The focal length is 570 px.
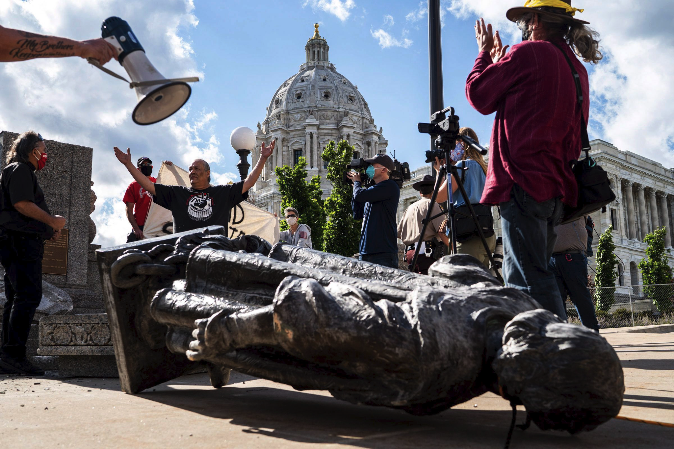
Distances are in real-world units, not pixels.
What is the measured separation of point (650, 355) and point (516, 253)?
364 cm

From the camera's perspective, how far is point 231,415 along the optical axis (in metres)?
2.39

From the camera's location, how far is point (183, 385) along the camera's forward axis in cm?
363

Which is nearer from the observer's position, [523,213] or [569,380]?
[569,380]

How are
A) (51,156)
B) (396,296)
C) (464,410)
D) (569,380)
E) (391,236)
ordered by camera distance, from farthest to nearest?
(51,156) → (391,236) → (464,410) → (396,296) → (569,380)

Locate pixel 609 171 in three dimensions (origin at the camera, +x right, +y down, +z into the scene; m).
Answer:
(26.78, -5.18, 56.19)

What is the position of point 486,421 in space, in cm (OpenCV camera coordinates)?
(58, 77, 223)

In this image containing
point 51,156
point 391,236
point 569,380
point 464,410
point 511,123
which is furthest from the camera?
point 51,156

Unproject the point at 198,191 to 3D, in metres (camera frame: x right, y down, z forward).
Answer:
(-1.25, -0.30, 5.14)

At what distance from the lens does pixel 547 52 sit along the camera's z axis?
3080 mm

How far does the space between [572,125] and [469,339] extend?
5.88ft

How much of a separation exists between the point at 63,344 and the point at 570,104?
375 cm

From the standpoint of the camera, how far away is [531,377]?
1748 mm

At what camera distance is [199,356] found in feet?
7.75

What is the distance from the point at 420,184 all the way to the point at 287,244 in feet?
10.6

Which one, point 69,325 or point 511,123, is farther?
point 69,325

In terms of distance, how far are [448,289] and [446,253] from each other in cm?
374

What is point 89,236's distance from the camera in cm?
770

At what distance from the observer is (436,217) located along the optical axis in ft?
18.4

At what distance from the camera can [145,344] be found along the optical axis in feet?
9.75

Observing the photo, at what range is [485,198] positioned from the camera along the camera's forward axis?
3.11 metres

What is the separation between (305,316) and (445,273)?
76cm

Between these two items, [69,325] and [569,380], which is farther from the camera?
[69,325]
